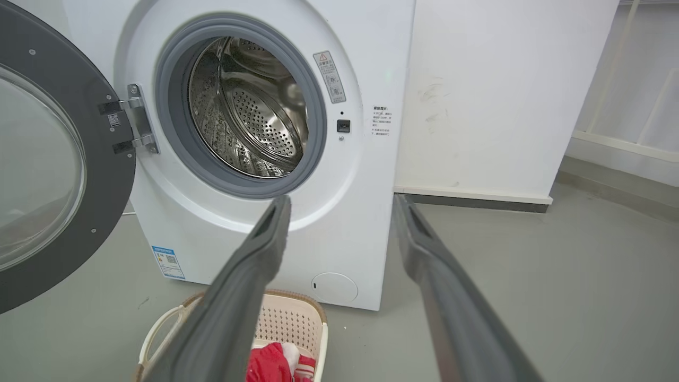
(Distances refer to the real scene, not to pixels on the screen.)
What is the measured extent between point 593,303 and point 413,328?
0.51 m

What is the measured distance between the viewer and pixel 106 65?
47.1 centimetres

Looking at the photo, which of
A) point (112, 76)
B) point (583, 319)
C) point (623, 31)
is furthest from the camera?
point (623, 31)

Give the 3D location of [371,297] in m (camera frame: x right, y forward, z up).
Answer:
(0.084, 0.629, -0.261)

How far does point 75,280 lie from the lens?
76.7 cm

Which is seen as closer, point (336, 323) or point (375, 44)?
point (375, 44)

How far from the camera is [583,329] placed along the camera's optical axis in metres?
0.61

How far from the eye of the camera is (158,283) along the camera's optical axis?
0.77 m

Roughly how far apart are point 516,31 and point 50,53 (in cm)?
113.1

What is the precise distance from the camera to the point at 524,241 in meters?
0.91

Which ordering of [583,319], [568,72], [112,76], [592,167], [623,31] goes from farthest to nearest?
1. [592,167]
2. [623,31]
3. [568,72]
4. [583,319]
5. [112,76]

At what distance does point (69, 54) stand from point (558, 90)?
127.1cm

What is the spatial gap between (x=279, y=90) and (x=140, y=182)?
1.523 feet

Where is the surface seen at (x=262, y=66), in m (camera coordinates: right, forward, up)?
(-0.221, 0.777, 0.365)

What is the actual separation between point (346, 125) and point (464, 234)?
0.72 metres

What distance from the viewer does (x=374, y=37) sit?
37.4 cm

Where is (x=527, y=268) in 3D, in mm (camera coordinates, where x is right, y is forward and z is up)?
(594, 801, -248)

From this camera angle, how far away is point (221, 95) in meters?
0.85

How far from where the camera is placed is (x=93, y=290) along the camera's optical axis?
74.1cm

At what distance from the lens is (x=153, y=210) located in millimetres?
622

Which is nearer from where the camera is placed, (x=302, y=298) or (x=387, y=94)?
(x=387, y=94)

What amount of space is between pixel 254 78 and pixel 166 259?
1.923 feet

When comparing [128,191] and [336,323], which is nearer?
[128,191]
